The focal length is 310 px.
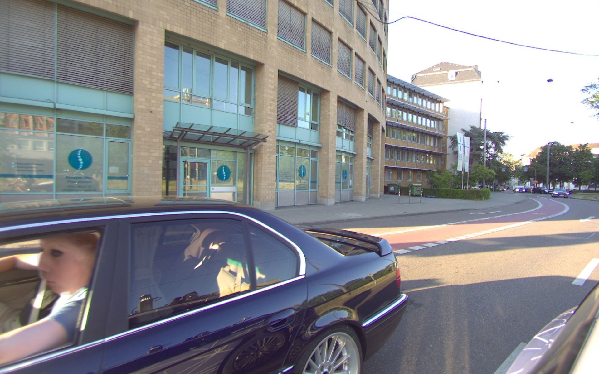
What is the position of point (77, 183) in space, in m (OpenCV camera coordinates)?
(-7.47, -0.01, 10.61)

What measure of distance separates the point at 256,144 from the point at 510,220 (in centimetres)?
1248

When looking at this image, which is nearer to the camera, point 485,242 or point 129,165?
point 485,242

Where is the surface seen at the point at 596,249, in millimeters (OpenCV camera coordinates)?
(7482, 1579, 7688)

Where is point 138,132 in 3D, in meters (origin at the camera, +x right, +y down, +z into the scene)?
(-5.58, -1.75, 11.06)

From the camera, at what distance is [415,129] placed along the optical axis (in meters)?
50.0

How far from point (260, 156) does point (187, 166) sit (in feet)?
12.9

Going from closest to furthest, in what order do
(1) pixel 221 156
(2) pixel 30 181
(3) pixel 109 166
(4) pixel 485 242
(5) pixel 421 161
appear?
(4) pixel 485 242
(2) pixel 30 181
(3) pixel 109 166
(1) pixel 221 156
(5) pixel 421 161

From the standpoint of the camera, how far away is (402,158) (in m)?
48.1

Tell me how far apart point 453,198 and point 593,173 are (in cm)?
7266

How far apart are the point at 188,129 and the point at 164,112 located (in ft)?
5.06

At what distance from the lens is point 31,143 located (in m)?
9.88

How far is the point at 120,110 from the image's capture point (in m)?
11.3

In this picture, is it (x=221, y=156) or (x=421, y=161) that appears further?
(x=421, y=161)

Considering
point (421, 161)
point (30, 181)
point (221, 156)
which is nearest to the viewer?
point (30, 181)

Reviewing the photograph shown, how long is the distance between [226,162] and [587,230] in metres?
14.4

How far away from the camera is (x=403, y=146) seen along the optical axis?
4667cm

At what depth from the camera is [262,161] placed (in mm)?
14771

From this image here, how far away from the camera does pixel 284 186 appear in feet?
56.0

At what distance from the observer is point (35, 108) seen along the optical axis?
9.89 meters

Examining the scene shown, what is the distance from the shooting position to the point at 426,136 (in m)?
52.7

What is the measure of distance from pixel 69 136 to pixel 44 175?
1431mm

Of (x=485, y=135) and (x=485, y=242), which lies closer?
(x=485, y=242)
